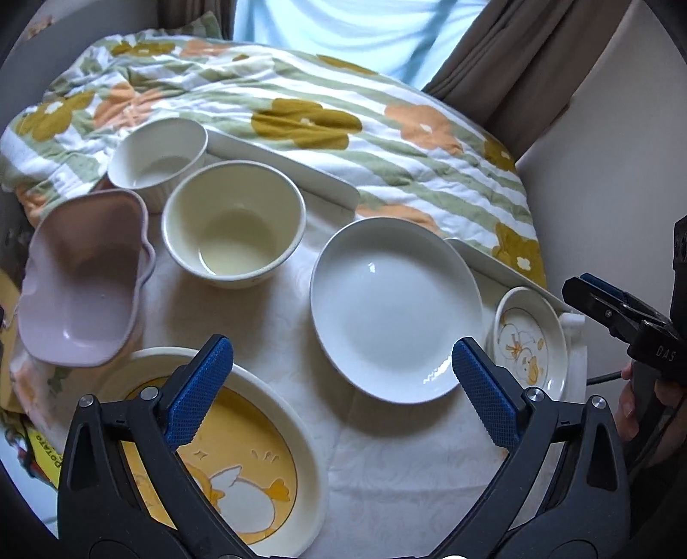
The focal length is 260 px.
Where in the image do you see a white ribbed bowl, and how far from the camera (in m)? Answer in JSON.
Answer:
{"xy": [159, 157], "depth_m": 0.265}

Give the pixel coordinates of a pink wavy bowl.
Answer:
[86,284]

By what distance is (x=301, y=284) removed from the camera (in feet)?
0.872

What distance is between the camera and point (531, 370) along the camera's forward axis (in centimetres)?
30.6

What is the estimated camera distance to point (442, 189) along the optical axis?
0.764 metres

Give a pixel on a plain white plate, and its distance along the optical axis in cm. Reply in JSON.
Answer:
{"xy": [395, 310], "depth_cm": 28.5}

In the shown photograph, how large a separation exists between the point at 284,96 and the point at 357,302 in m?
0.790

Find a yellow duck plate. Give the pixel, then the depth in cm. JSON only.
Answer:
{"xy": [241, 465], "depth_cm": 16.4}

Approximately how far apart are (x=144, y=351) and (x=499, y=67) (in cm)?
140.3

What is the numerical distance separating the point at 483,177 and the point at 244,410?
103.4 centimetres

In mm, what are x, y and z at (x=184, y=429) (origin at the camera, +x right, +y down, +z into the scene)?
(-50, 52, 60)

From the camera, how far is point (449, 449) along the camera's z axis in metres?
0.224

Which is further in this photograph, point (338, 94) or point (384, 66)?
point (384, 66)

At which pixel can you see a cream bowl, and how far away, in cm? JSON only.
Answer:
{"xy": [234, 224], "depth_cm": 25.6}

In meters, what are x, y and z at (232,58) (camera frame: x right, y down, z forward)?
(-0.465, -0.859, 0.774)

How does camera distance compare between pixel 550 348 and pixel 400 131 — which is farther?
pixel 400 131

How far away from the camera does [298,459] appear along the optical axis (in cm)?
17.4

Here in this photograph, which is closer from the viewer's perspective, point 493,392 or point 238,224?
point 493,392

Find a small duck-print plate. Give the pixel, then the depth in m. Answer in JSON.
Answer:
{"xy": [530, 340], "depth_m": 0.330}

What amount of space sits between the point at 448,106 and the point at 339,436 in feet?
4.735

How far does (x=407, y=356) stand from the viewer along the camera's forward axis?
0.865ft

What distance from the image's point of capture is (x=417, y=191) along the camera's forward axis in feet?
2.378

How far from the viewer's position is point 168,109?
0.610 m
